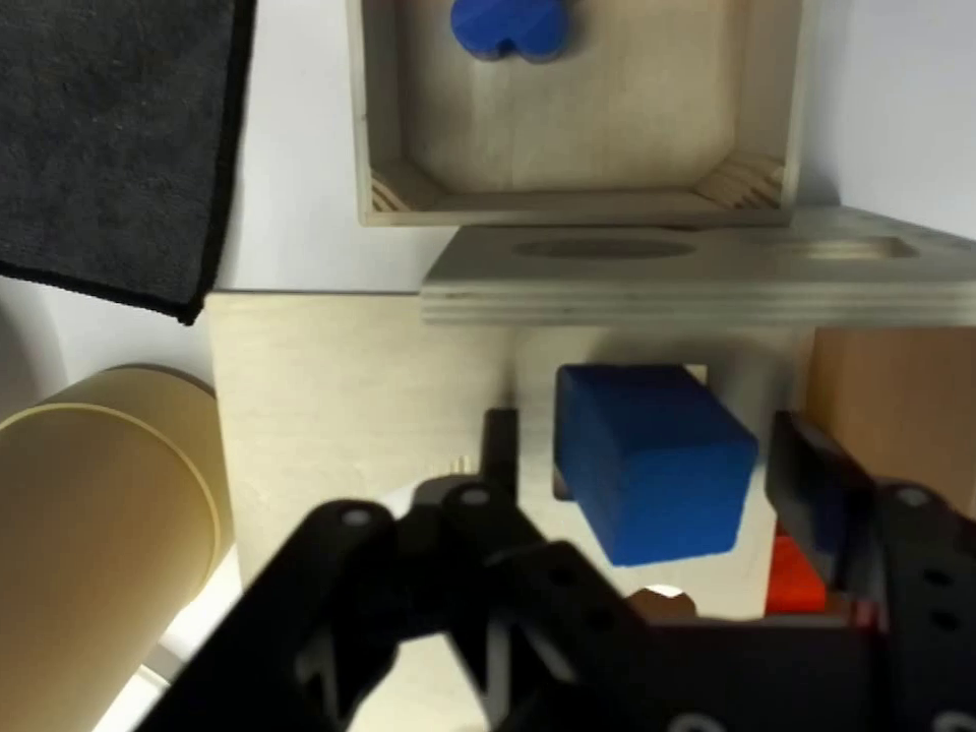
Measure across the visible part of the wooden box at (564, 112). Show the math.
Actual span ≈ 12.9 cm
Opposite edges: (355, 112), (801, 112)
Apparent span = 801 − 355 = 446 px
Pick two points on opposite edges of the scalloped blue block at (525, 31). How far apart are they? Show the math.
Actual span ≈ 3.5 cm
Opposite edges: (452, 31), (568, 31)
Apparent span = 568 − 452 = 116 px
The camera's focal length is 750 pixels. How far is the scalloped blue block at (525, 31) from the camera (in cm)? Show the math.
Depth = focal length × actual span / apparent span = 750 × 3.5 / 116 = 22.6 cm
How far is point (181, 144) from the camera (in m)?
0.281
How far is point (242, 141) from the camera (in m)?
0.282
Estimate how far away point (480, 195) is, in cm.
27.8
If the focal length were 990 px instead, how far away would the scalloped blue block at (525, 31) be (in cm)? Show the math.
Depth = focal length × actual span / apparent span = 990 × 3.5 / 116 = 29.9 cm
